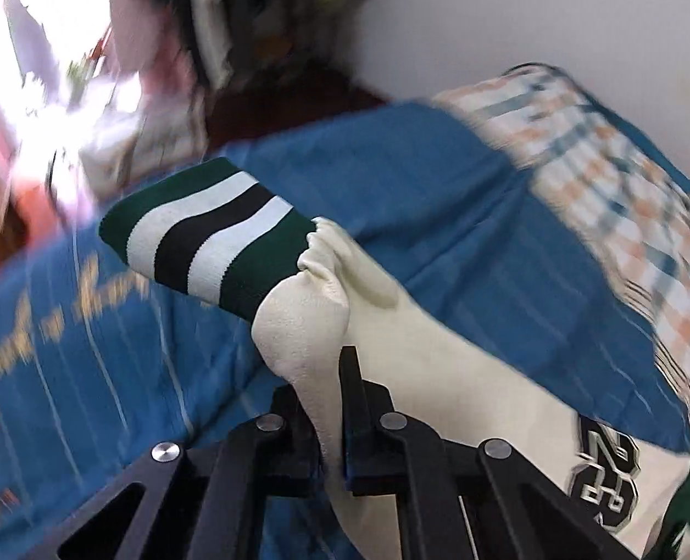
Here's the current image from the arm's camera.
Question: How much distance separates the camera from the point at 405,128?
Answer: 38.9 cm

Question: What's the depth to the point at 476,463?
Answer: 6.6 cm

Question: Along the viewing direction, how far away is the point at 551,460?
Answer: 17.4 cm

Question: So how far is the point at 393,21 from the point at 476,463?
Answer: 131.2 cm

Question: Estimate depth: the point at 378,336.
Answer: 17.4 cm

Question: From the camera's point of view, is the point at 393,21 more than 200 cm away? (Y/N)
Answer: N

